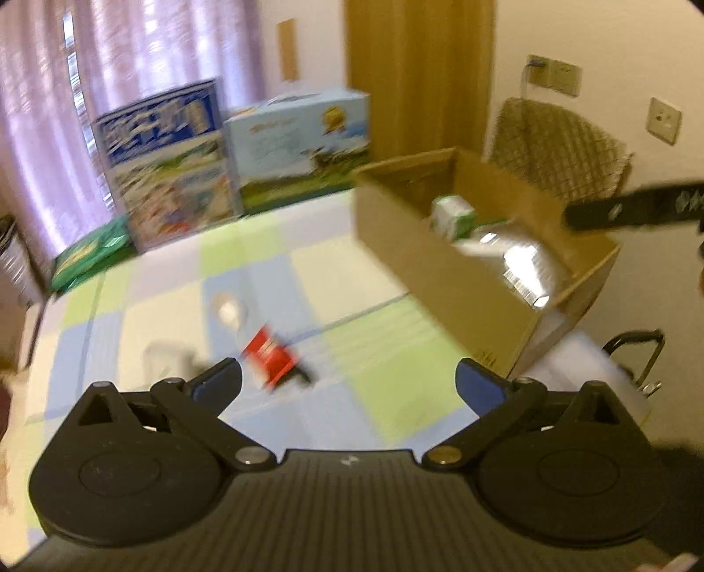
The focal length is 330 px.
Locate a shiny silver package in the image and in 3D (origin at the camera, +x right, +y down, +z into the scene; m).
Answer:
[519,260], at (0.240, -0.030, 0.421)

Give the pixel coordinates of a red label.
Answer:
(268, 354)

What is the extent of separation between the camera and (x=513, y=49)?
69.8 centimetres

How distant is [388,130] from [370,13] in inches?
12.45

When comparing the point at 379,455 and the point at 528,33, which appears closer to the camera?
the point at 379,455

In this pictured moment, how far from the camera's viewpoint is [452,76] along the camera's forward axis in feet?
2.514

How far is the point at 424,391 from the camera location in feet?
1.119

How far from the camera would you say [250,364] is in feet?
1.234

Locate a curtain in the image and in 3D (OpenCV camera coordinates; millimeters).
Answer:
(145, 48), at (-855, -976, 909)

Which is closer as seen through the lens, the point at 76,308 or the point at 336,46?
the point at 76,308

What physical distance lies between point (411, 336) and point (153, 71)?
1.447m

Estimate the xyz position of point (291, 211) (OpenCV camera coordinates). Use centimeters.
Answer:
(-11.5, -13.8, 63.0)

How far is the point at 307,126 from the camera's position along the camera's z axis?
0.557 m

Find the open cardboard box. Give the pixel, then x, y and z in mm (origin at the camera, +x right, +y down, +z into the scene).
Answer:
(422, 273), at (88, -10, 395)

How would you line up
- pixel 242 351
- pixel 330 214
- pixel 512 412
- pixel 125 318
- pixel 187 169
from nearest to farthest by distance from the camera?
pixel 512 412 → pixel 242 351 → pixel 125 318 → pixel 187 169 → pixel 330 214

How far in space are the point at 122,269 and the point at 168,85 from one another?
1.044m

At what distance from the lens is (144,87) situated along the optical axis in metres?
1.020

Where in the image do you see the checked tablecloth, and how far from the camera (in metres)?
(307, 273), 0.494 metres

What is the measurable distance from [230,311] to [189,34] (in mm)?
1302

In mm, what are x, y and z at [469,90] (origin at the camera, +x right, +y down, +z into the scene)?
(358, -573, 822)

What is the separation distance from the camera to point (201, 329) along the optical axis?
41.6cm

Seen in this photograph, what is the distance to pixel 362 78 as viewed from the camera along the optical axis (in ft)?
2.203
